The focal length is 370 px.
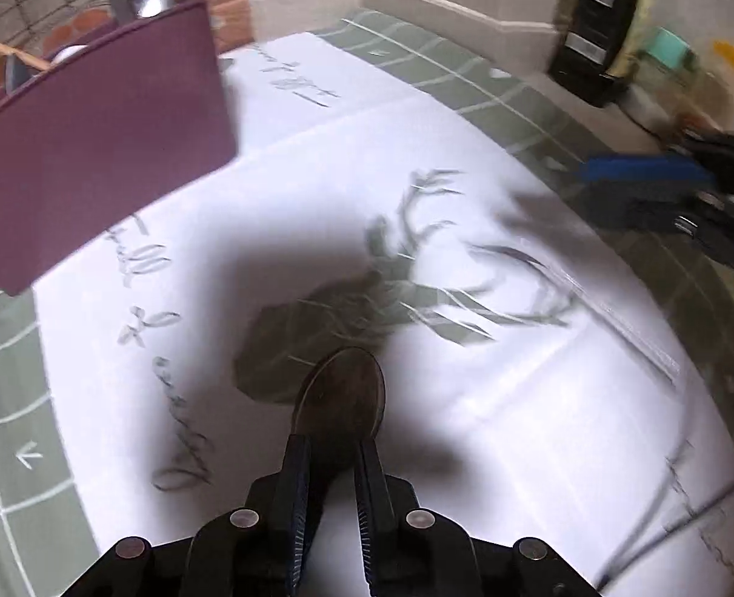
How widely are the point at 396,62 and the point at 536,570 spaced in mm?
348

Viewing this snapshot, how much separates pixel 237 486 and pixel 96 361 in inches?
3.63

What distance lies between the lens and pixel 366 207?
187 millimetres

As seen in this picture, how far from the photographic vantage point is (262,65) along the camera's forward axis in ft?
0.913

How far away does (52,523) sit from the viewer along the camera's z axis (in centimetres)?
9.5

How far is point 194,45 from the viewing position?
13.4 centimetres

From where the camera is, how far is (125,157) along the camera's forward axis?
0.154 meters

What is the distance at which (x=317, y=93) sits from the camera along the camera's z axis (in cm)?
24.9

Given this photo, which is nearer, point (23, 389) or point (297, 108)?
point (23, 389)

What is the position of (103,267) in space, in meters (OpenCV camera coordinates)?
(-0.140, -0.022, 0.165)

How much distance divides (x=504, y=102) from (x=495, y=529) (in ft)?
0.919

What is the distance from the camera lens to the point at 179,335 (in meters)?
0.147

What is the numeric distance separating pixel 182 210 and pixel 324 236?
0.272 ft

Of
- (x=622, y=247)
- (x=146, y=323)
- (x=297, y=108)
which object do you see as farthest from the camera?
(x=297, y=108)

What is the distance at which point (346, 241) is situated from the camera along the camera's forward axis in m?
0.175

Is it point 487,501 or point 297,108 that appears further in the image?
point 297,108

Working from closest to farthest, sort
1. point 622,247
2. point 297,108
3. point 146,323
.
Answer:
point 146,323 → point 622,247 → point 297,108

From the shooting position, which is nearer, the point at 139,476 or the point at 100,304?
the point at 139,476

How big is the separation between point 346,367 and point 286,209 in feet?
0.301

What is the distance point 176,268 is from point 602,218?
0.605ft

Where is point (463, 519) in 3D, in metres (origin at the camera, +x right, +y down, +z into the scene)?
(0.037, 0.078, 0.115)

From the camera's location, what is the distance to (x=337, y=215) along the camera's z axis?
0.183 meters

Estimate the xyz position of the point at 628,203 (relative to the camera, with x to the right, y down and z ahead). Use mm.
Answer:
(88, -35, 100)
